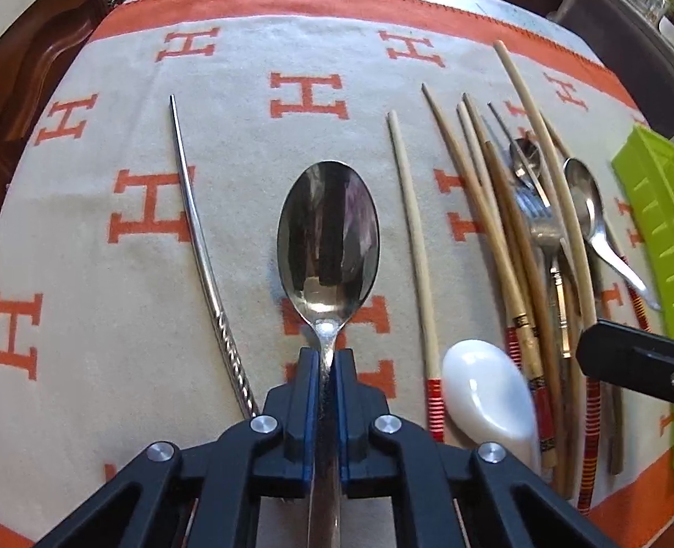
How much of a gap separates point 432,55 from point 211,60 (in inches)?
6.65

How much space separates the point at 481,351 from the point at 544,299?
0.047 meters

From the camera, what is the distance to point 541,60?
0.262 meters

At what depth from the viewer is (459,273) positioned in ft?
0.523

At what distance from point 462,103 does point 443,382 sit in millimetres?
178

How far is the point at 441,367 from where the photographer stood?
143 mm

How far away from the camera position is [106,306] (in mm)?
130

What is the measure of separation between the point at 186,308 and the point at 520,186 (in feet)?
0.642

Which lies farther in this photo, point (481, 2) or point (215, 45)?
point (481, 2)

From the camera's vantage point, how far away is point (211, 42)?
0.652 ft

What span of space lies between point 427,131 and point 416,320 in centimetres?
11.6

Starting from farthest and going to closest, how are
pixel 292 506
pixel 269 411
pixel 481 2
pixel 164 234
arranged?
pixel 481 2 > pixel 164 234 > pixel 292 506 > pixel 269 411

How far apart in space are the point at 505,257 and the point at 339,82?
14.7 centimetres

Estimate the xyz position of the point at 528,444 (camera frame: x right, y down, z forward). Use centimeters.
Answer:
(8.5, 7.5, 11.9)

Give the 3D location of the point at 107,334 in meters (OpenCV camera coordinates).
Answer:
(-0.104, 0.028, 0.126)

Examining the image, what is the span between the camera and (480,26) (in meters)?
0.262

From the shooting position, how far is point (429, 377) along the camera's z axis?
13.9 centimetres

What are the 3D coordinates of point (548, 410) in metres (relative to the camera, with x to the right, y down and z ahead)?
(0.101, 0.065, 0.129)

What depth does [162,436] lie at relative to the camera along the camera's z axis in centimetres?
11.7

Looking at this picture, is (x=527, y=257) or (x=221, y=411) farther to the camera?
(x=527, y=257)

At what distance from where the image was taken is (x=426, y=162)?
0.180 meters

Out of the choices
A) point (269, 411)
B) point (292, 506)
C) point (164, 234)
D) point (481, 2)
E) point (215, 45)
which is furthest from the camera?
point (481, 2)
